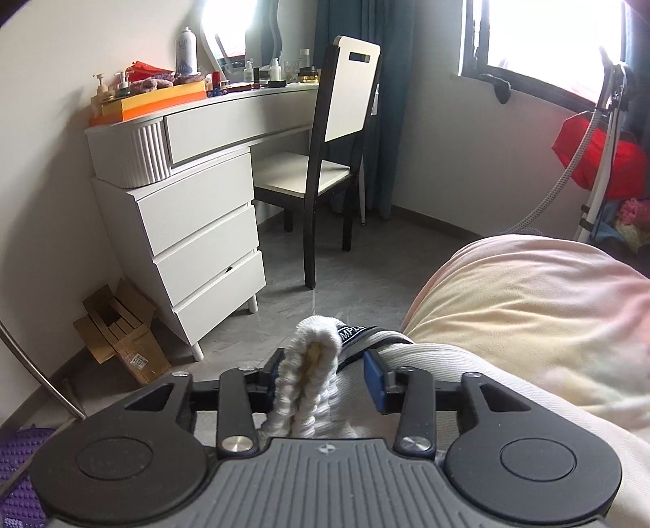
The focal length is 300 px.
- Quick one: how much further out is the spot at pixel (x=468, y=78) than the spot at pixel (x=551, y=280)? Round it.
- 0.81 meters.
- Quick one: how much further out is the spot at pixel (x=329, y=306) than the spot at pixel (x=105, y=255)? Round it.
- 0.33 meters.
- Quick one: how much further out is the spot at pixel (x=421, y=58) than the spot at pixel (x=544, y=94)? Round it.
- 0.25 meters.
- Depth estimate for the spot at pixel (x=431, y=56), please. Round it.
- 1.12 meters.
